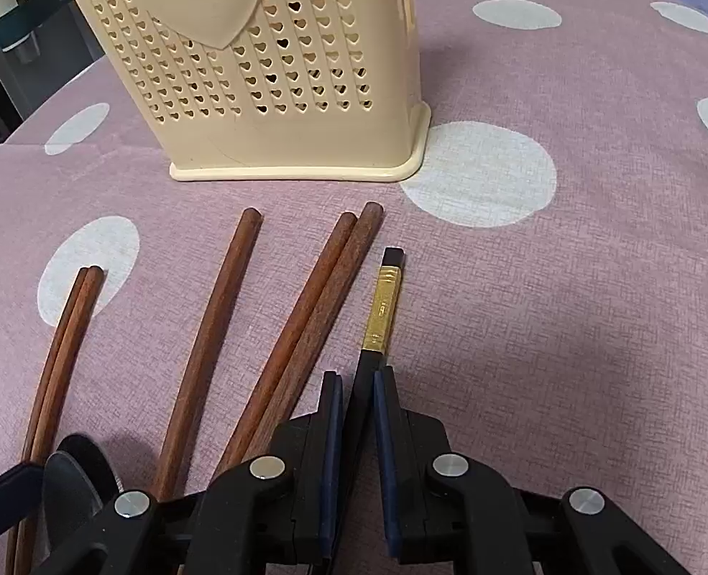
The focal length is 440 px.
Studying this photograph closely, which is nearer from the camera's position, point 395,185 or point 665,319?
point 665,319

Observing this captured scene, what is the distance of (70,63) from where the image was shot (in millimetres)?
706

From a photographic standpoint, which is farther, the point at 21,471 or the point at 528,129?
the point at 528,129

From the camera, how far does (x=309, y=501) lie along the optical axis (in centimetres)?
7.4

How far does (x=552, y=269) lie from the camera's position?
0.471 ft

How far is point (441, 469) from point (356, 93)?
0.130m

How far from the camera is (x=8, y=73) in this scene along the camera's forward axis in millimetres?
560

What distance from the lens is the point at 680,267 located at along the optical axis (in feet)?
0.432

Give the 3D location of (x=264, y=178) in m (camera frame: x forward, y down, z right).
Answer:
(0.197, -0.050, -0.042)

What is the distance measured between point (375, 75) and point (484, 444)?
0.126m

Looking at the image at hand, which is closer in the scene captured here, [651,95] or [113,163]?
[651,95]

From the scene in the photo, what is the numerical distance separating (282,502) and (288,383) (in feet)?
0.198

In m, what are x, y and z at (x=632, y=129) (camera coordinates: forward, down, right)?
(0.178, -0.077, 0.139)

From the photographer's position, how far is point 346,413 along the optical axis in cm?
12.6

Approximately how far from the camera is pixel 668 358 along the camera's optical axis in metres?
0.115

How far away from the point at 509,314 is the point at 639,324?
1.80 inches

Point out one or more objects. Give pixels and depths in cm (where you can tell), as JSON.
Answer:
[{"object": "cream perforated utensil holder", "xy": [246, 24], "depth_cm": 13.3}, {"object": "gold band", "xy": [383, 304]}]

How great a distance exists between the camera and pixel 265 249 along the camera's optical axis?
0.173m
